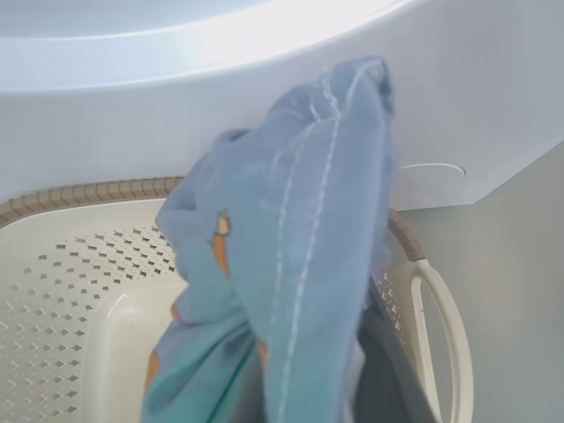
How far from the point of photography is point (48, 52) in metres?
0.146

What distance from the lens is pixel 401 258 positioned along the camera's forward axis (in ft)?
0.728

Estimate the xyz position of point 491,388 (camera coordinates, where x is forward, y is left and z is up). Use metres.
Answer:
(0.296, -0.192, -0.165)

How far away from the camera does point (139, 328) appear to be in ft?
1.145

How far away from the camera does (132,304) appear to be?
13.86 inches

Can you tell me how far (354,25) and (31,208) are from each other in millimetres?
217

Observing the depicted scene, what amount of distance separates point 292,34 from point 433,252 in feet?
0.912

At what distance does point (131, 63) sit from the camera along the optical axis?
0.489 feet

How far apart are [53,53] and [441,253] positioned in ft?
1.095

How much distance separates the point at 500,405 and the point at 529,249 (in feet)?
0.512

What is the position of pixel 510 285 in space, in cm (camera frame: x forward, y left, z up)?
(32.1, -23.0, -7.6)

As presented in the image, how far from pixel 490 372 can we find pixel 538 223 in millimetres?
166

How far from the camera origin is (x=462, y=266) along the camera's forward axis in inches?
13.10

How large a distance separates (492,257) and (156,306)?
0.335 meters

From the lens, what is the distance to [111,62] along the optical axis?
0.149 m

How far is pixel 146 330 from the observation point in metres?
0.348

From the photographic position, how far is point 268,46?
5.51 inches

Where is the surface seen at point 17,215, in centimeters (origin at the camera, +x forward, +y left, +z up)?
(23.3, 15.8, -0.2)
